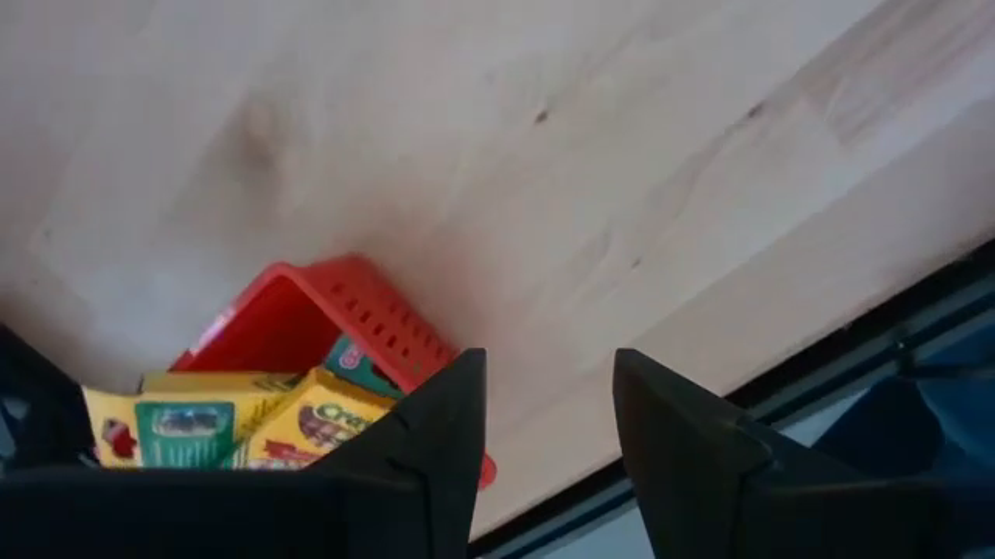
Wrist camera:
> how much to nudge the hand left or right for the red basket at (277, 326)
A: left 4.2 inches
B: right 4.2 inches
A
> Forward gap along the gripper's pointing direction between gripper tips and the red basket at (277, 326)?
A: 3.8 inches
B: 8.3 inches
A
